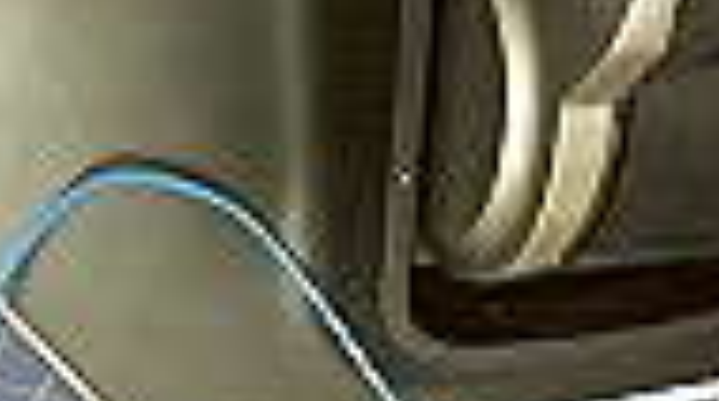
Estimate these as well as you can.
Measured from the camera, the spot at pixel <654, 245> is 0.22 meters away.
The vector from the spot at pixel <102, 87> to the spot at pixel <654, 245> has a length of 0.20 meters.
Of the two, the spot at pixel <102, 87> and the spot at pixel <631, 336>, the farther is the spot at pixel <631, 336>.
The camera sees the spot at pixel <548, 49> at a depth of 0.19 meters.
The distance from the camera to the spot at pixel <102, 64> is 0.23 meters.
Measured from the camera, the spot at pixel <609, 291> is 0.33 meters away.
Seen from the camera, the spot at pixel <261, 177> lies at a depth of 0.26 meters.
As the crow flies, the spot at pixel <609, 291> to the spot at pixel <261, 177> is 0.18 meters.
